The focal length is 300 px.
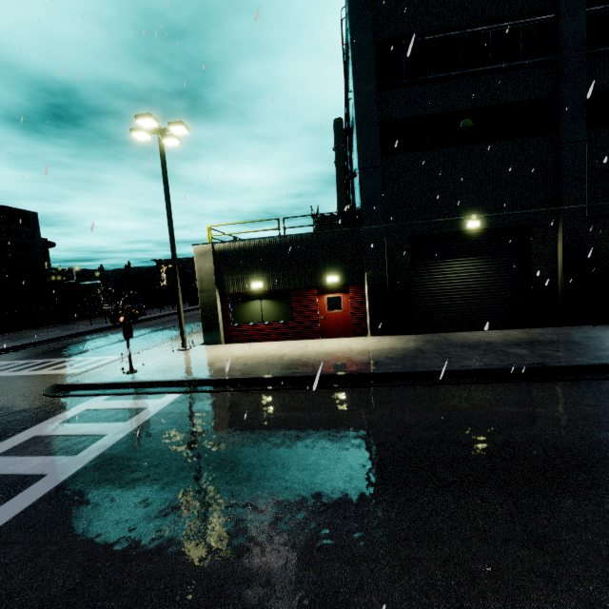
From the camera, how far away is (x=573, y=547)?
10.7 ft

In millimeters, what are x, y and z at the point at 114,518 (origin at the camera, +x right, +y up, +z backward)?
(-2642, -2973, -4238)

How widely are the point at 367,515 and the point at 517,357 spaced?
771 cm

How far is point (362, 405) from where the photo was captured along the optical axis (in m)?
7.24

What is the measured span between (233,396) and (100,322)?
36.7 m

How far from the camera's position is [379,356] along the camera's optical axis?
1048cm

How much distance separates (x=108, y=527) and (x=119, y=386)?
21.7ft

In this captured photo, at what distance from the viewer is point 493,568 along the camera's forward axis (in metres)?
3.11

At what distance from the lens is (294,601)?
9.66 ft

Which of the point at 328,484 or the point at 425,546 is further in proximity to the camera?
the point at 328,484

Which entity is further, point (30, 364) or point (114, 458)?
point (30, 364)

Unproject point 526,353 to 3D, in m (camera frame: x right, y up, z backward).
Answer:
(6.89, -1.52, -9.45)

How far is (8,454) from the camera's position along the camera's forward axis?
20.6ft

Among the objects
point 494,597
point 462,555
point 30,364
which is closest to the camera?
point 494,597

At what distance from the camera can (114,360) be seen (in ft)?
43.2

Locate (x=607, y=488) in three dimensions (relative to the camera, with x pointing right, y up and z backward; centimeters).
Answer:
(404, -245, -405)

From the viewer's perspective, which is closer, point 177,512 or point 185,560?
point 185,560

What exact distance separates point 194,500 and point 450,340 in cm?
1064

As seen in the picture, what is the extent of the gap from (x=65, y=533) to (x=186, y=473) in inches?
64.2

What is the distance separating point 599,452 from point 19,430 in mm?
11899

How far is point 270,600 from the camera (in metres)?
2.97

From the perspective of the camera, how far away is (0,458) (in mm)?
6141

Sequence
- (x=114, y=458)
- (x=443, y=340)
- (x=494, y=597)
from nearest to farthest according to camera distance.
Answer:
1. (x=494, y=597)
2. (x=114, y=458)
3. (x=443, y=340)
